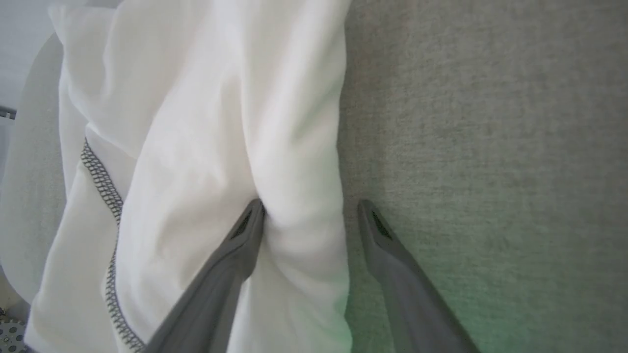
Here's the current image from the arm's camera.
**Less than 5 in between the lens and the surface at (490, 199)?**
Yes.

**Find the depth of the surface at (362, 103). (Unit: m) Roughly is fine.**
Approx. 0.10 m.

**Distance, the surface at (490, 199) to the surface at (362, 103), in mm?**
Approx. 59 mm.

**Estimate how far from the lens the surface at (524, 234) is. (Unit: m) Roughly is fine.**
Approx. 0.08 m.

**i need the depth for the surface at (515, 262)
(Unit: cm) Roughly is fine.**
Approx. 8 cm.

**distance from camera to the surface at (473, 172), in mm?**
Approx. 83 mm.

